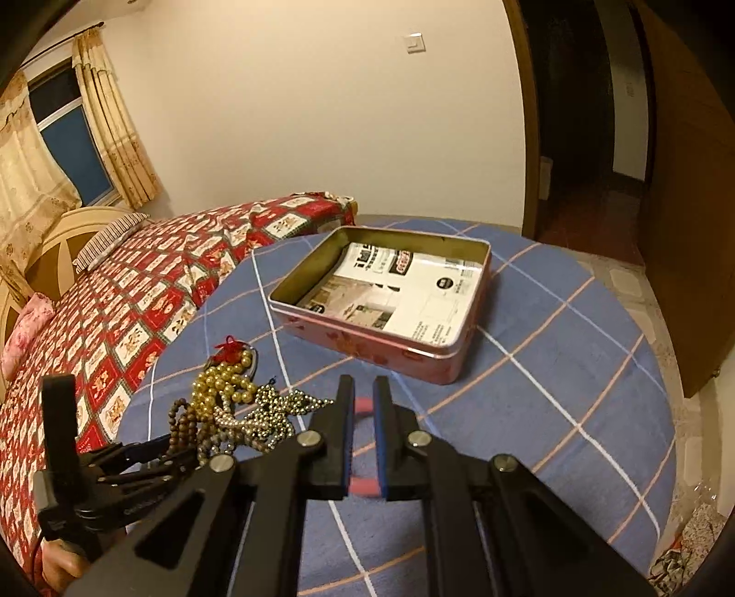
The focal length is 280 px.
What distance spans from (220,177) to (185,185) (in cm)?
38.6

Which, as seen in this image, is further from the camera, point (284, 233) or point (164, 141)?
point (164, 141)

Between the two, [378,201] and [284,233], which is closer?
[284,233]

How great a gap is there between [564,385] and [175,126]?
8.883ft

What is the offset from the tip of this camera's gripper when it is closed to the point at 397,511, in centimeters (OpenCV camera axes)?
(2.5, 9.4, 2.3)

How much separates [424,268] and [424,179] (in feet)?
3.851

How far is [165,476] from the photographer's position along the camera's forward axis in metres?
0.138

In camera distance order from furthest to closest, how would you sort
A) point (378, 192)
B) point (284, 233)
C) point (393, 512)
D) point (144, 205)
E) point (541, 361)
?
point (144, 205)
point (378, 192)
point (284, 233)
point (541, 361)
point (393, 512)

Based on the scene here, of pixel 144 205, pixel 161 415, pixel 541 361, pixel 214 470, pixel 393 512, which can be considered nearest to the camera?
pixel 214 470

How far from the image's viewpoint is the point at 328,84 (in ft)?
3.504

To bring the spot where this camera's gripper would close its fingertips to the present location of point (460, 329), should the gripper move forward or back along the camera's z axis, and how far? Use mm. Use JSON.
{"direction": "forward", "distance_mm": 63}

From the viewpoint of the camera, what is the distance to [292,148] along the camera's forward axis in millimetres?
1445

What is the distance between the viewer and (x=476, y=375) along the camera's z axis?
0.700 feet

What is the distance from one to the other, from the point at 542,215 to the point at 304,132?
152.4cm

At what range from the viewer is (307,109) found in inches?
47.92

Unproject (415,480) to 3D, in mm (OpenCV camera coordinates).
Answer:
(16, 46, 66)

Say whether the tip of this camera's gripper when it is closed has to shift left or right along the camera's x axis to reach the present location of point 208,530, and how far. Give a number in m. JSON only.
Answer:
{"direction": "left", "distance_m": 0.034}

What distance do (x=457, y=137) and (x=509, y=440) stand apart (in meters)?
1.298

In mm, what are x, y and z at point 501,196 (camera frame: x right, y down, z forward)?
(694, -567, 1155)

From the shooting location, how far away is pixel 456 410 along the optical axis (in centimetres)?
19.7

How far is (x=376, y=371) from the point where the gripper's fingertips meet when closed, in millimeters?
114

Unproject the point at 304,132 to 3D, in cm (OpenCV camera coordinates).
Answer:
(-30.5, -102.4, 133.2)

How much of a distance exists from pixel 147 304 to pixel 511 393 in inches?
23.53

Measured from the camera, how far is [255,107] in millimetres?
1291

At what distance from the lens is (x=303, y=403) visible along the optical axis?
23.1 centimetres

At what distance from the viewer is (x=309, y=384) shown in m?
0.249

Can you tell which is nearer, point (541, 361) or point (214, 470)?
point (214, 470)
